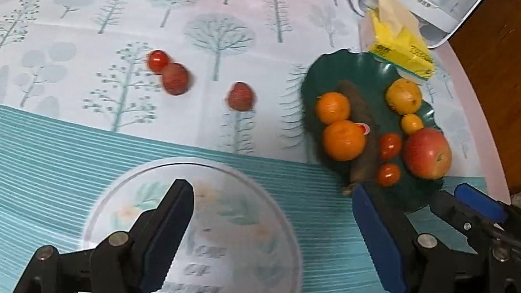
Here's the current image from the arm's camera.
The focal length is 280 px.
whats closer to the camera the small tomato or the tablecloth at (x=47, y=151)
The tablecloth
Width of the lone red fruit greater than 0.06 meters?
No
Based on this photo, what's the distance between the tablecloth and the small tomato at (x=158, y=60), in metres?
0.157 meters
